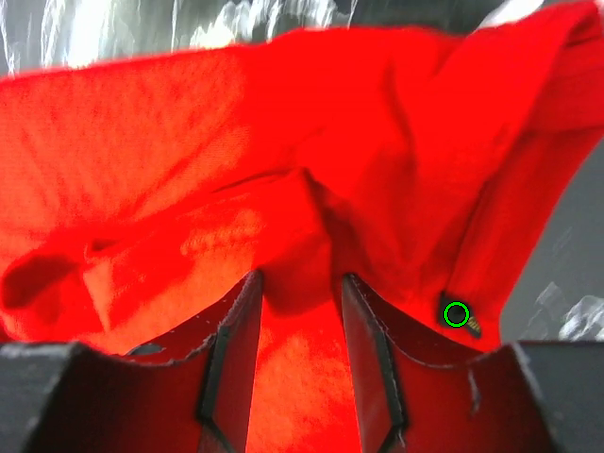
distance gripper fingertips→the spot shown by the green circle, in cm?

6.0 centimetres

